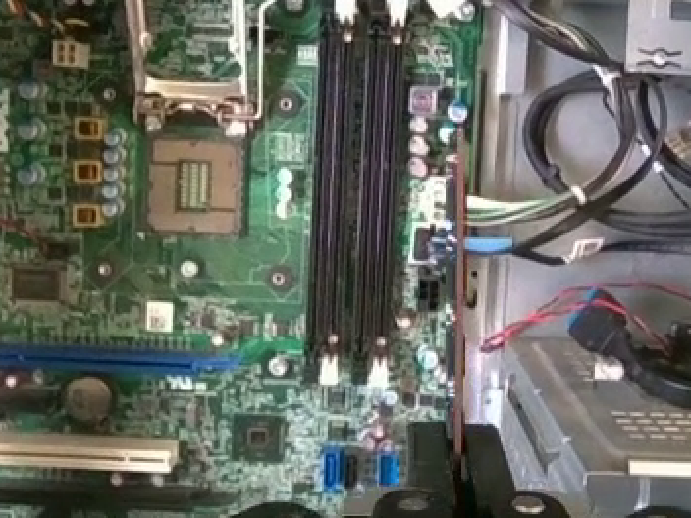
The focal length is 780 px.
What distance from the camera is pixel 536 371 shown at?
0.983 ft

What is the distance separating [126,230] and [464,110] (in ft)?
0.504

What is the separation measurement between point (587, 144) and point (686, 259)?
0.224 ft

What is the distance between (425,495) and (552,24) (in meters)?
0.228

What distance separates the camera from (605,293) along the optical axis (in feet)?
1.031

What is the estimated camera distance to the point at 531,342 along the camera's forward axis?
0.340 metres

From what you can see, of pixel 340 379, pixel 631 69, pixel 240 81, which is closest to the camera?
pixel 631 69

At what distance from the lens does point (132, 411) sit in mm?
354

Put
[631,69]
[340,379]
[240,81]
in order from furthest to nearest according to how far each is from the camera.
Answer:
[340,379]
[240,81]
[631,69]

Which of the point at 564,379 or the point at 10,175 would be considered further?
the point at 10,175

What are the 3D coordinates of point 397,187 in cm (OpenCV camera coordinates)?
(2.2, -3.0, 32.5)

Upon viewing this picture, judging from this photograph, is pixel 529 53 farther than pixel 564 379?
Yes

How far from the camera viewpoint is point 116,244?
34.3cm

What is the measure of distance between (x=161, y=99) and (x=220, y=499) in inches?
7.02

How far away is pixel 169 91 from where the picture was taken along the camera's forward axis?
32.5 cm

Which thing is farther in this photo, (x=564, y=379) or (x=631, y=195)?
(x=631, y=195)

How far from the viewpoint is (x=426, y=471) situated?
13.6cm

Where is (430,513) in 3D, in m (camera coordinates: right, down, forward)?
(0.012, 0.036, 0.113)

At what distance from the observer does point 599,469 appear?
0.212m

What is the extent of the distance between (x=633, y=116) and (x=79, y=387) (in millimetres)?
256

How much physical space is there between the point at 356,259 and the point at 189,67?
0.108m

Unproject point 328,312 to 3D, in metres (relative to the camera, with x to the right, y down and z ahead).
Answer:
(-0.007, 0.023, 0.337)

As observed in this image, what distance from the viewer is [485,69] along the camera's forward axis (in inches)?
13.00
